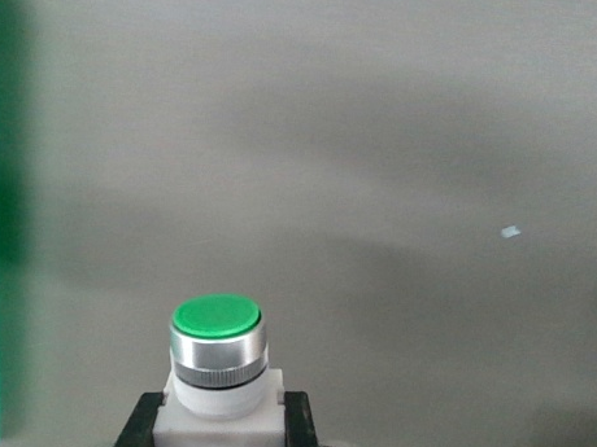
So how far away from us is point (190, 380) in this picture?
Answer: 13.1 cm
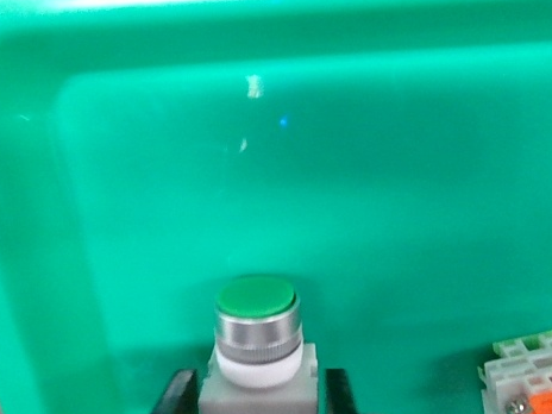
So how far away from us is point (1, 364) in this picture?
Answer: 14.0 cm
